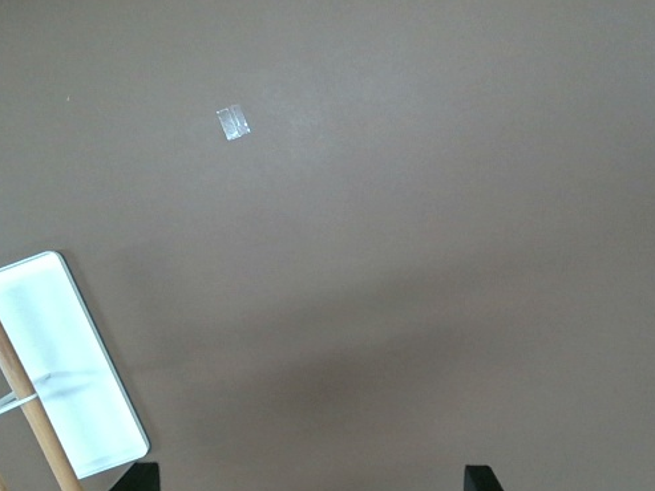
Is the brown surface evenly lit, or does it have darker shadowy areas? It has darker shadowy areas
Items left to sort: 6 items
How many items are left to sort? 6 items
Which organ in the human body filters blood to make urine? The kidney
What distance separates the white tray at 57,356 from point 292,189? 30.7 cm
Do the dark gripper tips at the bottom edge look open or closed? Open
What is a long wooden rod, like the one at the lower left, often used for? A rod like that often serves as a handle or a support.
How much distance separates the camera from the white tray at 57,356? 54.9 cm
